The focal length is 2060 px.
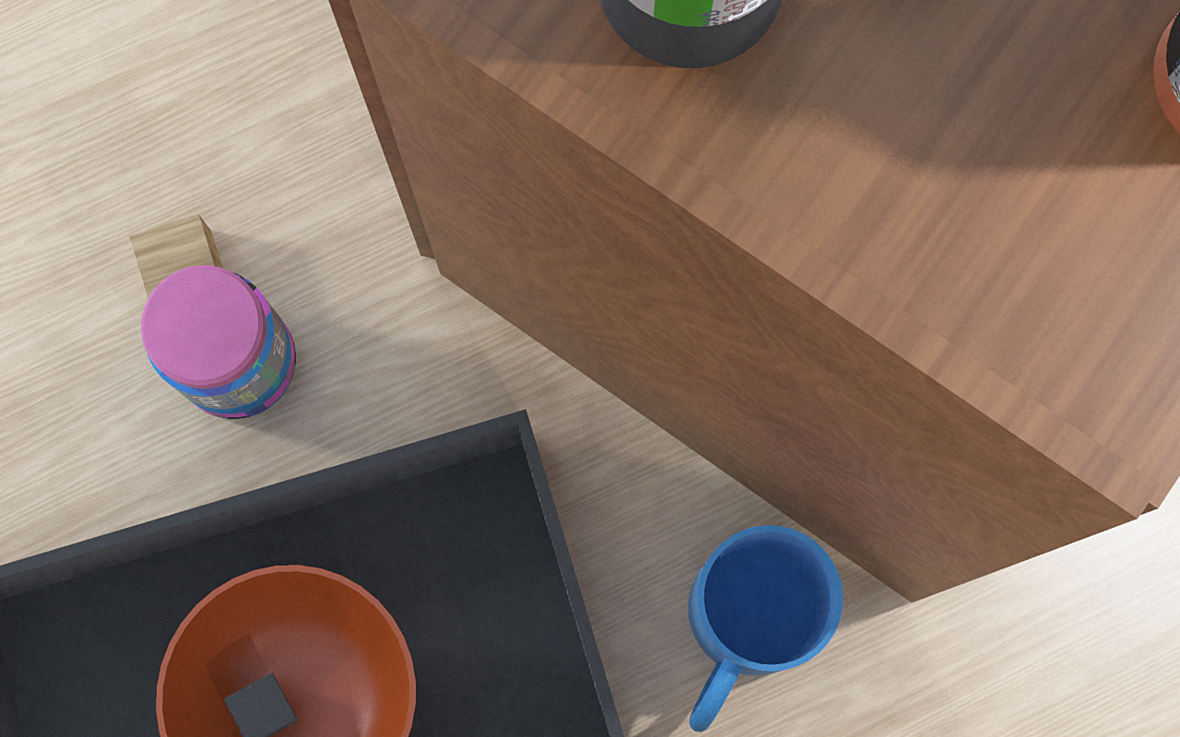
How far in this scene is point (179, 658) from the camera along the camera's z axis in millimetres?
1001

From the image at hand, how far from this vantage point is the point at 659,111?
2.140 feet

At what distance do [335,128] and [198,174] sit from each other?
0.254 ft

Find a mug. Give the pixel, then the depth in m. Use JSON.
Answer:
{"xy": [761, 609], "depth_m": 1.067}

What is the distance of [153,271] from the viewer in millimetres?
1063

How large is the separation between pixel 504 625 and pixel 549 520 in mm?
89

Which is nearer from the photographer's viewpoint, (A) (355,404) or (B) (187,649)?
(B) (187,649)

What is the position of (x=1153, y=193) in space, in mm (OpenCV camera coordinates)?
(177, -55, 648)

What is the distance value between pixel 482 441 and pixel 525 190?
281 millimetres

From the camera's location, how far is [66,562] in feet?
3.323

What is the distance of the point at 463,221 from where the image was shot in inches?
36.08

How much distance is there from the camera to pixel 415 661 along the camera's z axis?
41.87 inches

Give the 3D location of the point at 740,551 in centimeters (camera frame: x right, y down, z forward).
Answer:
(7.8, 9.5, 107.2)

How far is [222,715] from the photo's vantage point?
3.356ft

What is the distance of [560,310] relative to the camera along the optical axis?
0.961 m

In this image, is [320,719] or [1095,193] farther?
[320,719]

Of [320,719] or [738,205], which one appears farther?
[320,719]

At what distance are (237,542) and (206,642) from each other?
0.074 m
